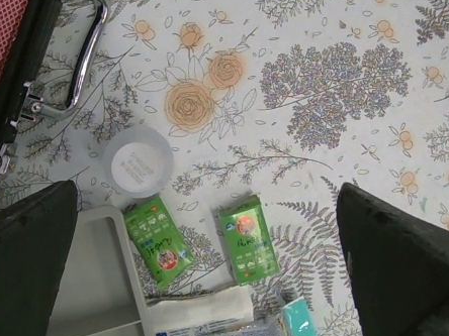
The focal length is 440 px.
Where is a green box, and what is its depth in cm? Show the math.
Pixel: (253, 260)
Edge pixels: (237, 206), (259, 280)
Span in the image = √((259 - 237)² + (280 - 206)²) = 77 px
Physical span ≈ 6.1 cm
Distance from the camera = focal length · physical span / span in the image = 440 · 6.1 / 77 = 34.9 cm
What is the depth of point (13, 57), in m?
0.293
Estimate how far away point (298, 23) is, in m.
0.358
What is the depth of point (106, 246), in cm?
33.9
